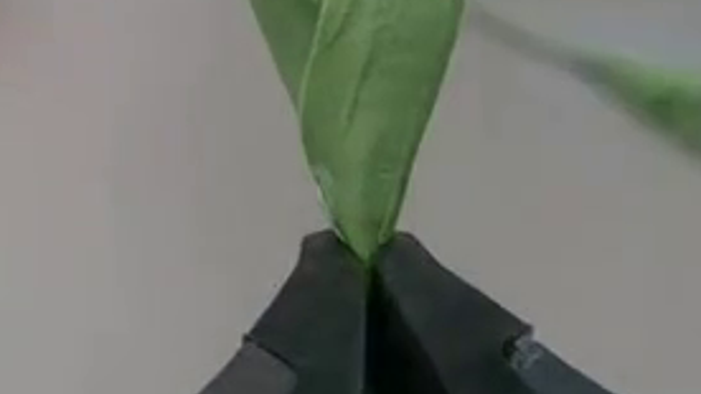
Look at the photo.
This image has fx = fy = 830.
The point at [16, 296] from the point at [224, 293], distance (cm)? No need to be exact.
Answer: 8 cm.
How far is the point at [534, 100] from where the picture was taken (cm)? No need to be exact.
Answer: 45 cm.
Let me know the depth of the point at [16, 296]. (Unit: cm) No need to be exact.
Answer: 32 cm.
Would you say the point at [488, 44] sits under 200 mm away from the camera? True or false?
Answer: False.
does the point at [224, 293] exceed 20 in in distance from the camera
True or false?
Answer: False.
